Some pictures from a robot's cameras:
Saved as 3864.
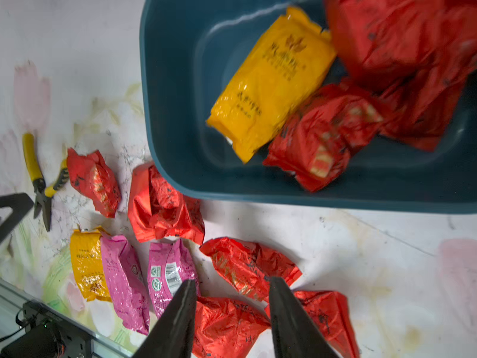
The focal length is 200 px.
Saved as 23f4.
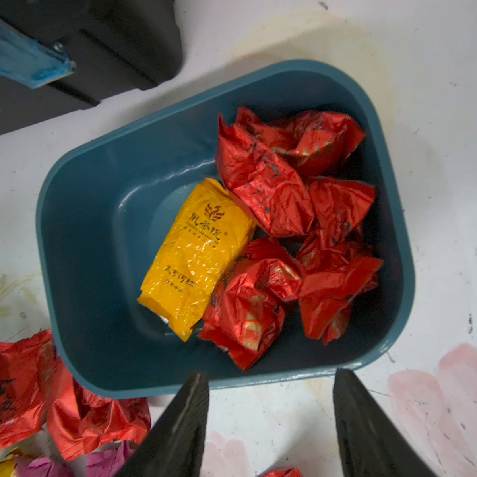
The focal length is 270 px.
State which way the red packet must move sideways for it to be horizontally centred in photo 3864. right
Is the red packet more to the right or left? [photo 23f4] left
